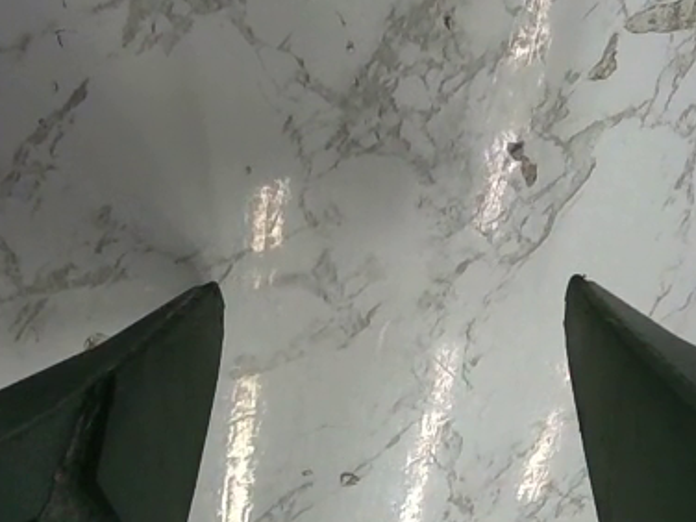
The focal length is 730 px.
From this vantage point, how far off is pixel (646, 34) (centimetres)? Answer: 16.3 centimetres
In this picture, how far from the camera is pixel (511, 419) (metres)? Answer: 0.220 metres
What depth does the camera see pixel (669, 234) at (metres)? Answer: 0.203 metres
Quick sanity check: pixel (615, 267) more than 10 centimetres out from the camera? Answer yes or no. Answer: yes
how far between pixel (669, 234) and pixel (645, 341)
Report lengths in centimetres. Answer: 11.0 centimetres
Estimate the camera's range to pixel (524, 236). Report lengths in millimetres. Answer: 182 millimetres
